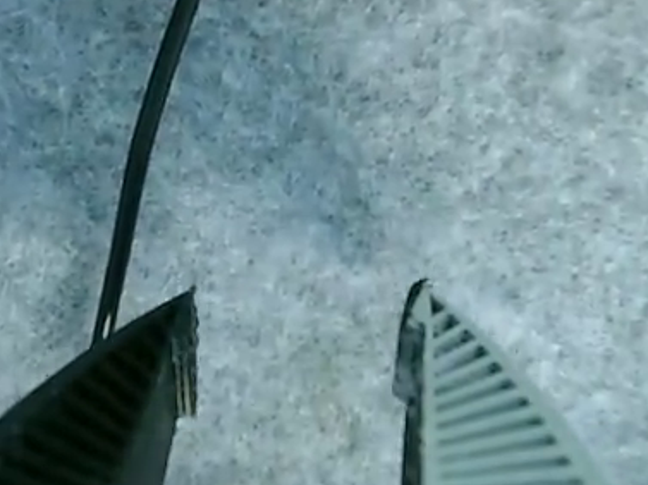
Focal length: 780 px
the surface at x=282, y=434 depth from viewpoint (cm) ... 18.2
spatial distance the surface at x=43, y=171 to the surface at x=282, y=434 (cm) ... 8.1
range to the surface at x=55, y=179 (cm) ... 16.7
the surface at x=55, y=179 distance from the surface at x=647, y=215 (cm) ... 12.9
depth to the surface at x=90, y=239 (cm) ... 17.0
